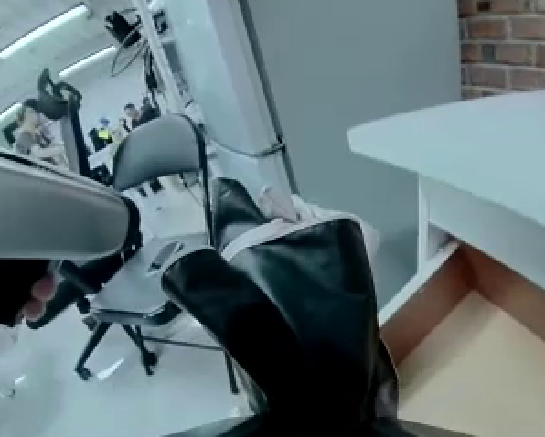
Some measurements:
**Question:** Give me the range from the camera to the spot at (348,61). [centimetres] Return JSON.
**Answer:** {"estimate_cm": 47.3}

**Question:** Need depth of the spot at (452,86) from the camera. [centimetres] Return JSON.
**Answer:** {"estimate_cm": 57.2}

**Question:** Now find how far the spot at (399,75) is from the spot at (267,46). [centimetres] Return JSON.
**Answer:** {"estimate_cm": 27.5}

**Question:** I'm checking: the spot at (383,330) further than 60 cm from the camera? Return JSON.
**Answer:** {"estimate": false}

